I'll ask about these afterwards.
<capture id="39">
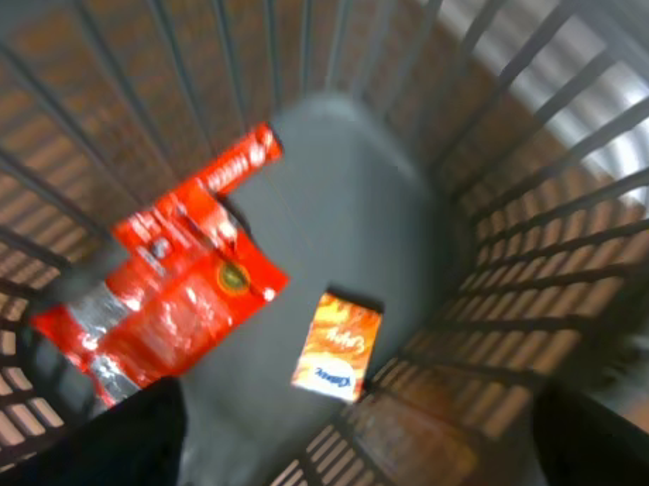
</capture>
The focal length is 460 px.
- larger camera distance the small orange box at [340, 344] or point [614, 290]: the small orange box at [340, 344]
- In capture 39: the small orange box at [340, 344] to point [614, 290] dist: 20.5cm
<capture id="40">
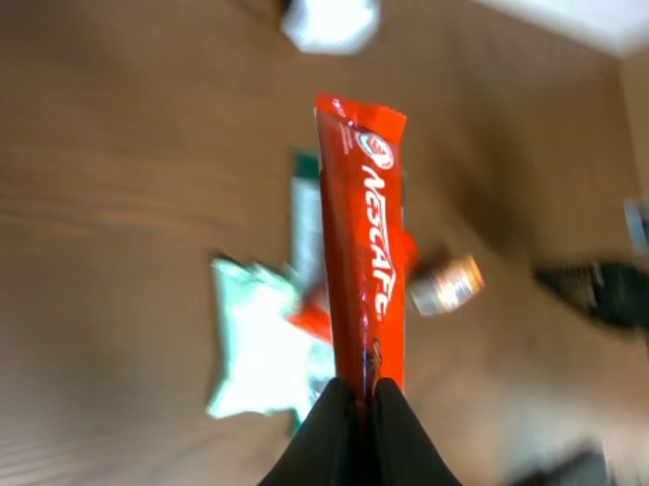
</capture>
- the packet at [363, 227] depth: 9.3cm
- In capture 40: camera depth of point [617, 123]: 91.2cm
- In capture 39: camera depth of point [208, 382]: 37.4cm
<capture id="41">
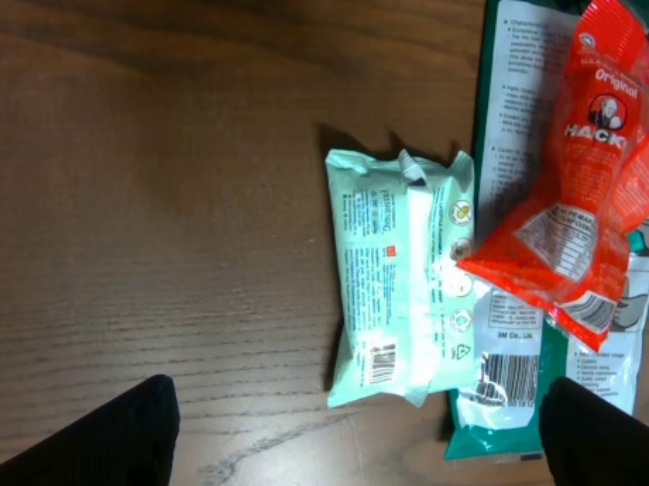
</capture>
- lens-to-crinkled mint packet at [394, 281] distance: 22.4cm
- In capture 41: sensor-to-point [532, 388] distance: 26.1cm
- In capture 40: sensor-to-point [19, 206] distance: 36.3cm
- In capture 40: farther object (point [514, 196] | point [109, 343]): point [514, 196]
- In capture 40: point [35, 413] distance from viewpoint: 35.1cm
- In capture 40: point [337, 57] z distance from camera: 54.5cm
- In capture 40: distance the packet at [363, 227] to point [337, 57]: 50.2cm
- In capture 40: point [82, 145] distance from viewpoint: 39.2cm
